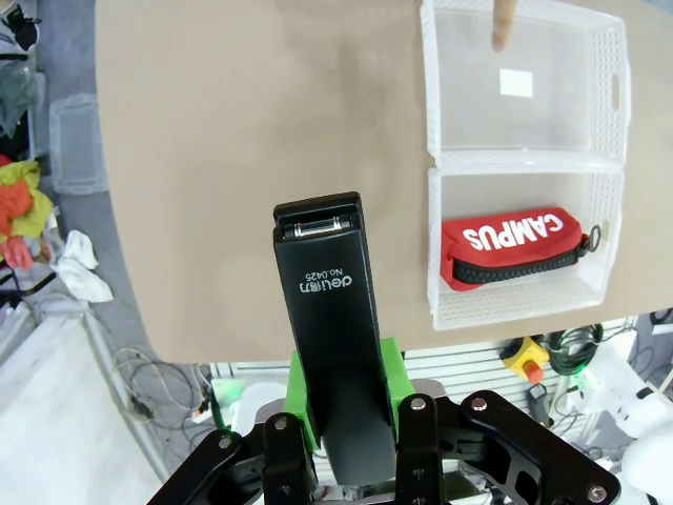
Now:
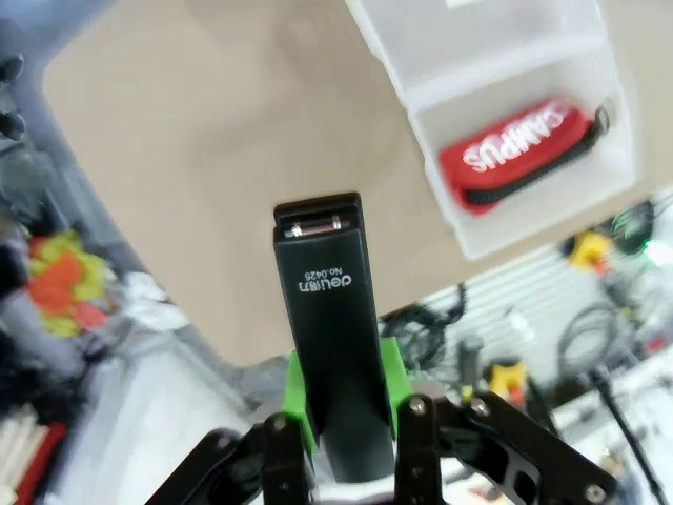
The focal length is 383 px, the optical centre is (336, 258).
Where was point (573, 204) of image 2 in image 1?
[543, 306]
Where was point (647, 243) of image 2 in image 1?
[583, 365]
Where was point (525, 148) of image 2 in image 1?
[521, 241]
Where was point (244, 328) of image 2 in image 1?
[184, 322]
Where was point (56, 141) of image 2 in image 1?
[59, 68]
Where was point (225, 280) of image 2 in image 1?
[186, 265]
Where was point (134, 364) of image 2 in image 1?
[39, 319]
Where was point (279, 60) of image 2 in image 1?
[334, 74]
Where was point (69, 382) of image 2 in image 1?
out of view
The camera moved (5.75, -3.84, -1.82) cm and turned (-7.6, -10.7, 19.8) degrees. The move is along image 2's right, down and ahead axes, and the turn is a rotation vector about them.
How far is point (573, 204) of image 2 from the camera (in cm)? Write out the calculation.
Match in image 1: (543, 306)
Lens distortion: too large to triangulate
Estimated depth ≈ 44.5 cm
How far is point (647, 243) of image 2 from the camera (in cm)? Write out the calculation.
Match in image 1: (583, 365)
Lens distortion: too large to triangulate
Estimated depth ≈ 65.9 cm
